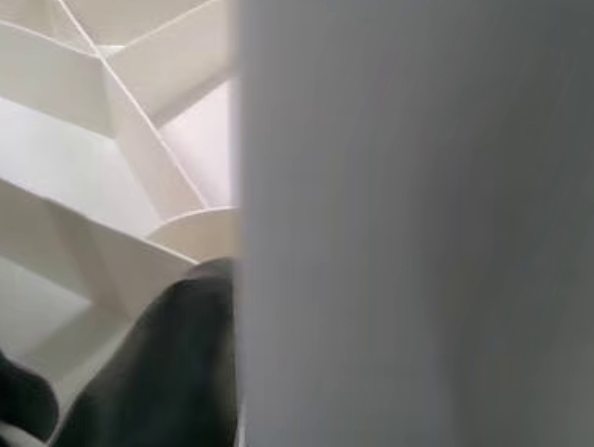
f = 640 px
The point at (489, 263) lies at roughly 52 mm from the camera.
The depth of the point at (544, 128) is 46 mm.
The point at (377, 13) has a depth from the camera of 46 mm.
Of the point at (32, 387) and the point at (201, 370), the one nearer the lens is the point at (201, 370).
